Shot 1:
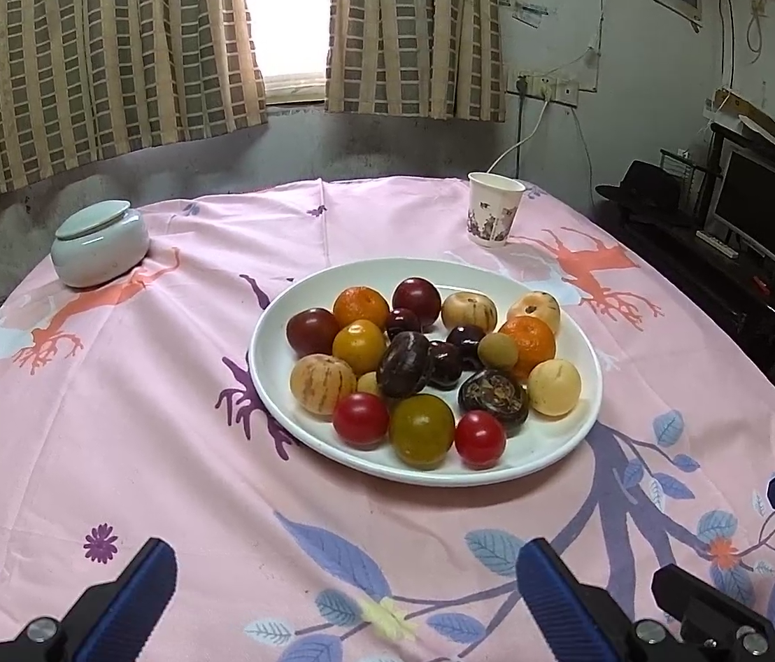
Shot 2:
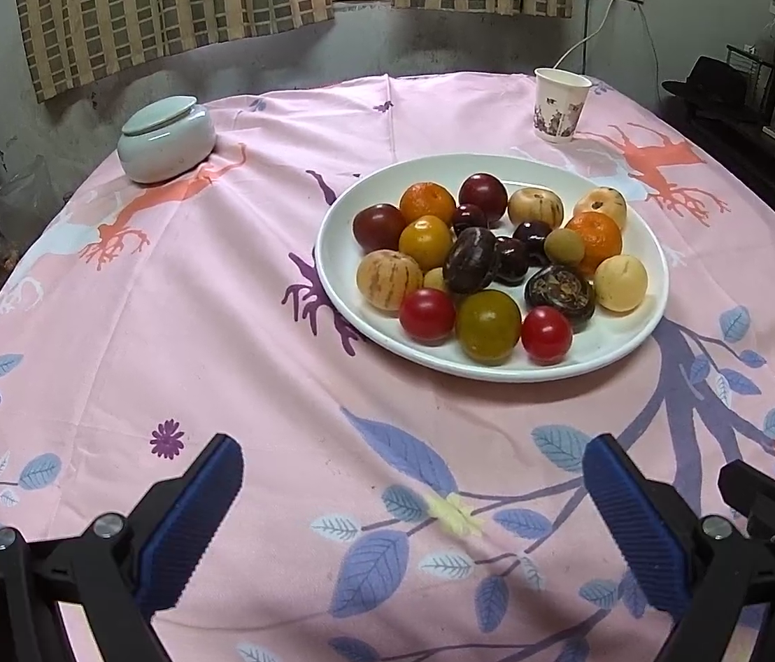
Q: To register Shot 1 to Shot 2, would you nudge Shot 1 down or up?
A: up
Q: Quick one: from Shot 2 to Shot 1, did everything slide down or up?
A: down
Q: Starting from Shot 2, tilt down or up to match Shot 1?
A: up
